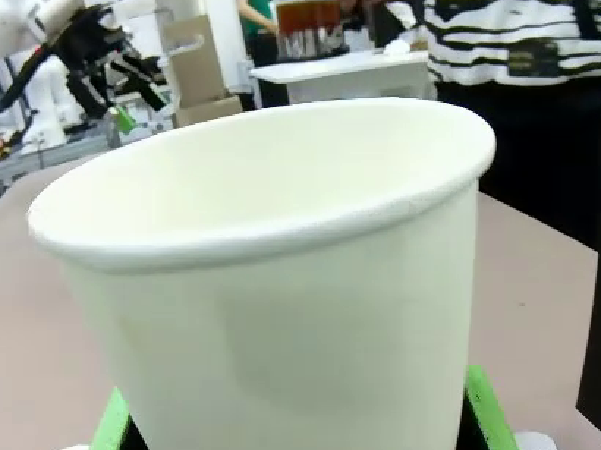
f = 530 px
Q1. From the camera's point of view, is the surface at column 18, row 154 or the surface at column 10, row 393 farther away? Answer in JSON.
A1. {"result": "surface at column 18, row 154"}

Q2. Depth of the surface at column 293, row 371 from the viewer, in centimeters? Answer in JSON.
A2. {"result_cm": 7.2}

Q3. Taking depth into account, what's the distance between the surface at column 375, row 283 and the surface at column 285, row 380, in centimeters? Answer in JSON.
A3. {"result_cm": 1.9}

